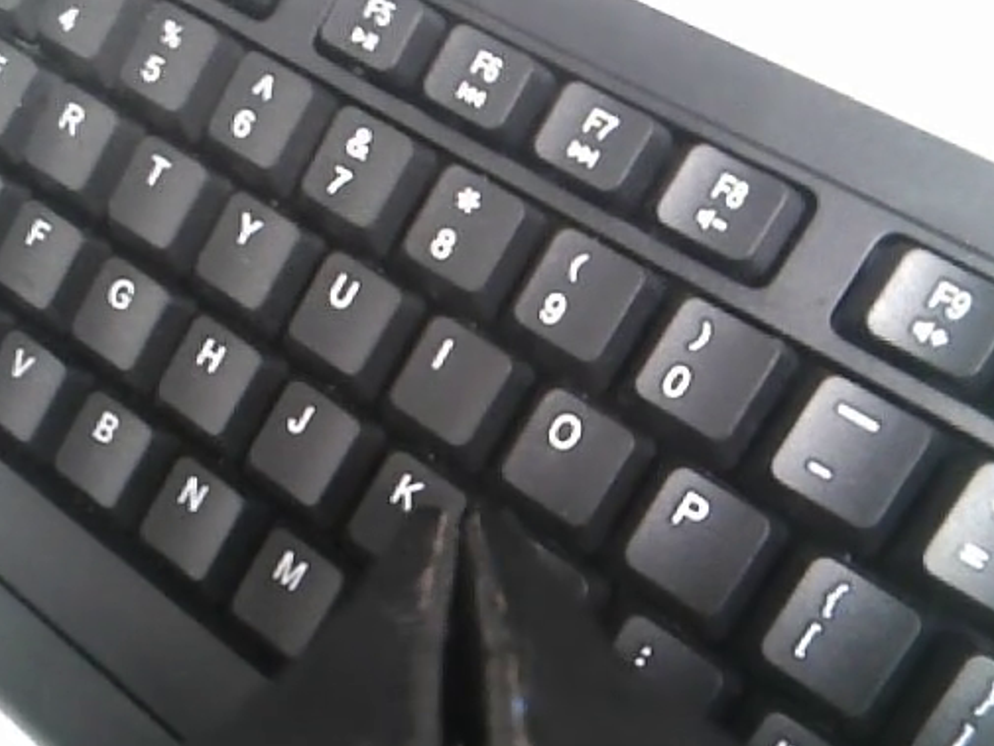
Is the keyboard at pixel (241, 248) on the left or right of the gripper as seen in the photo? left
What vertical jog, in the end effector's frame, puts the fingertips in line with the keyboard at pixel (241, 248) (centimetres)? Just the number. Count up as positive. 3.8
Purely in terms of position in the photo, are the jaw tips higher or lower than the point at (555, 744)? higher
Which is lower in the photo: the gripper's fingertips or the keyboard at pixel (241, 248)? the gripper's fingertips
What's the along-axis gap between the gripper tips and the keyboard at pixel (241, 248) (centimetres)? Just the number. 4.3
